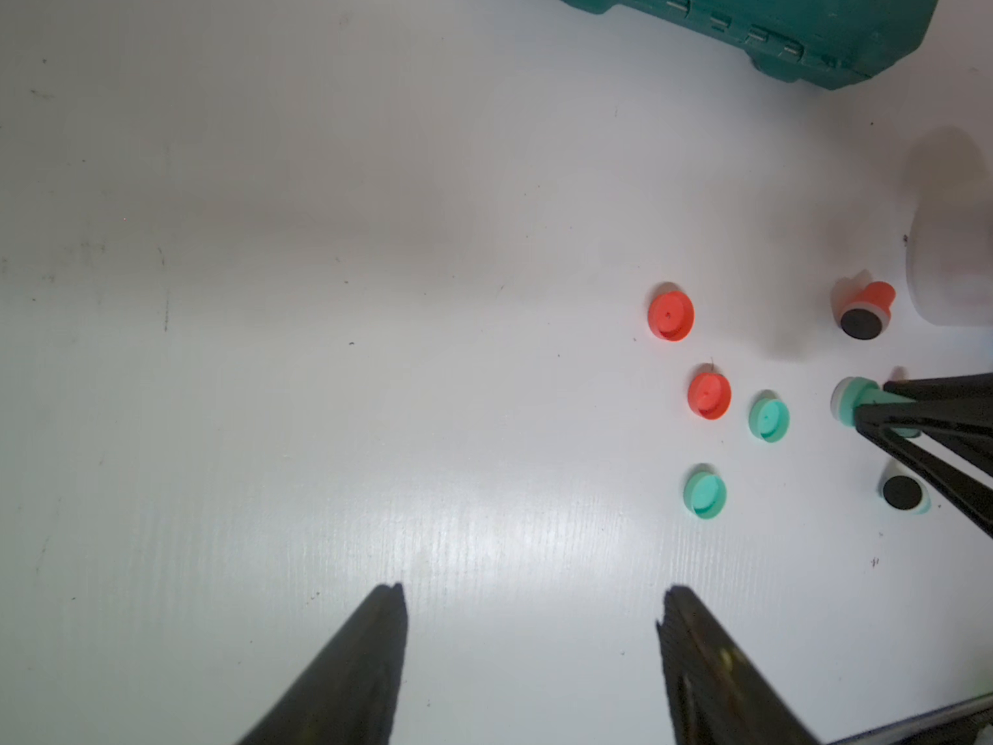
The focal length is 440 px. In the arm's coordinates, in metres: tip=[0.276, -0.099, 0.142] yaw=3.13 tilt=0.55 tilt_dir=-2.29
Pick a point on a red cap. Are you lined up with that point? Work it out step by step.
Red cap: pixel (672, 312)
Where the gripper would land: (438, 454)
Gap right in the image: about 0.133 m
Gap up in the image: about 0.067 m
Image right, in the arm's axes = (cos(yaw), sin(yaw)) = (cos(3.13), sin(3.13)) = (-1.000, 0.012)
Image up, in the arm's axes = (-sin(yaw), cos(yaw)) = (-0.012, -1.000)
Move = gap right * image right + gap up * image up = 0.133 * (-1.000, 0.012) + 0.067 * (-0.012, -1.000) = (-0.134, -0.065) m
New position = tip + move = (0.276, -0.099) + (-0.134, -0.065) = (0.142, -0.164) m
Length of the move = sqrt((-0.134)^2 + (-0.065)^2) = 0.149 m
Lined up (within 0.02 m)? 0.149 >= 0.02, so no
